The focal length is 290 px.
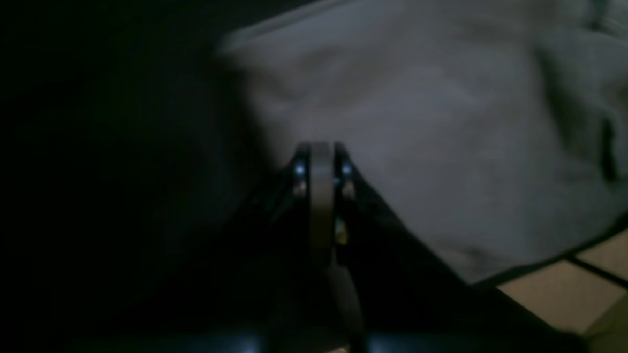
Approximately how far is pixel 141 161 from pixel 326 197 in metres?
0.12

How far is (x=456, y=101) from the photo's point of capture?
17.5 cm

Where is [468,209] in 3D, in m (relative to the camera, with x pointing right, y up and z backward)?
(0.099, -0.021, -0.185)

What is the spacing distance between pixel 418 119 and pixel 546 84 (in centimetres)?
8.6

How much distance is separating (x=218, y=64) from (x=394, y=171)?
0.12m

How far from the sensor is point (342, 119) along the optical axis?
0.555ft

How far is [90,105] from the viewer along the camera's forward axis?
0.16m

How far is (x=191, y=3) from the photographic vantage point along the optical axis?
0.501 feet

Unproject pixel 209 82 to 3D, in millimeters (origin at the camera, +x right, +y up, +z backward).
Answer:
(-57, 51, -159)

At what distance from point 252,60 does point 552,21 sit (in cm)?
18.3

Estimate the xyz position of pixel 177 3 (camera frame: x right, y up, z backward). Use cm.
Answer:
(-7.1, 9.1, -15.2)

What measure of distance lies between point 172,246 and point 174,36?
0.12 metres

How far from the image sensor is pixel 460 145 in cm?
17.9

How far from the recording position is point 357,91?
0.17 meters

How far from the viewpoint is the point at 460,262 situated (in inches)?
7.46

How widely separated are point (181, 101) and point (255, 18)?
0.198ft

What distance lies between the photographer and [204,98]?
0.524 ft

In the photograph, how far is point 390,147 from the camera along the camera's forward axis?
17.5 centimetres
